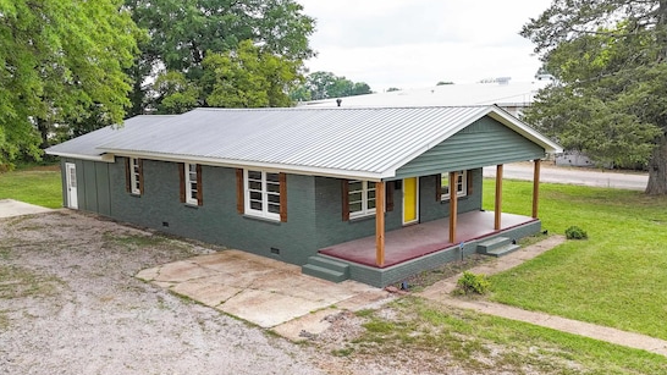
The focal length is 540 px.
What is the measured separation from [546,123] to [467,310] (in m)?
14.1

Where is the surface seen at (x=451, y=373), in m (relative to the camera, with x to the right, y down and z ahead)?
(1.45, 2.28, 6.68)

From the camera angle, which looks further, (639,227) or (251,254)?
(639,227)

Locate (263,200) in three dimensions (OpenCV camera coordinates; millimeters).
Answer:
(-1586, 304, 12198)

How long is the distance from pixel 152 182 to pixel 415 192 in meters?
7.34

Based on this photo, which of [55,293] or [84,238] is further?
[84,238]

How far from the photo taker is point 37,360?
704cm

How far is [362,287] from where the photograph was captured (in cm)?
999

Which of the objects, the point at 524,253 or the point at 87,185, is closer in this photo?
the point at 524,253

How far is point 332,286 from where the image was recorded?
10092mm

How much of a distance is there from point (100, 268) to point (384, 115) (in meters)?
7.23

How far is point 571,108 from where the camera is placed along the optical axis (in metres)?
19.7

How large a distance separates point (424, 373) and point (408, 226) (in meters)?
7.10

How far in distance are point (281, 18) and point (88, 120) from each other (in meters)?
13.8

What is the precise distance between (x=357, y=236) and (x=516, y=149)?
4680mm

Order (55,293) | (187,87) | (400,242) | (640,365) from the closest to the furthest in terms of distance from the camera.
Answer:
(640,365)
(55,293)
(400,242)
(187,87)

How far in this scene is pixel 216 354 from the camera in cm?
722

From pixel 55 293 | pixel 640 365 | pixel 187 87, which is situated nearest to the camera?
pixel 640 365

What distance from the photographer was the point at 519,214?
17.3 meters

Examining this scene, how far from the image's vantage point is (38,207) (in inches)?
773

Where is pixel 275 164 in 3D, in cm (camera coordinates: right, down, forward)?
(-118, -47, 1103)

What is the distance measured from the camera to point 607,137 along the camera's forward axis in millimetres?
18411

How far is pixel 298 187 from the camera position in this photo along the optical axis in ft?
36.9
